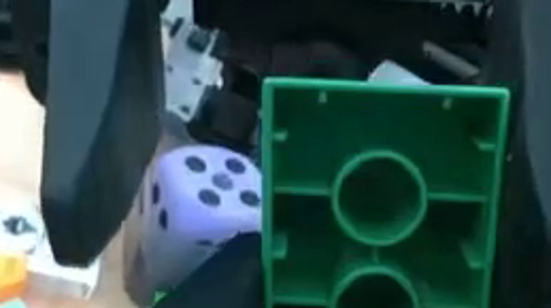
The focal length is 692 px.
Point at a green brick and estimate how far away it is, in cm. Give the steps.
Location: (381, 256)
Endpoints: (262, 249), (491, 259)
Size in the image = sqrt((491 - 262)^2 + (259 - 249)^2) = 229 px
Real size ≈ 3.1 cm
Depth = focal length * real size / size in the image = 692 * 3.1 / 229 = 9.4 cm
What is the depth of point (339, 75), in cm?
16.7
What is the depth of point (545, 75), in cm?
9.6
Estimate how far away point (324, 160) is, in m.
0.092
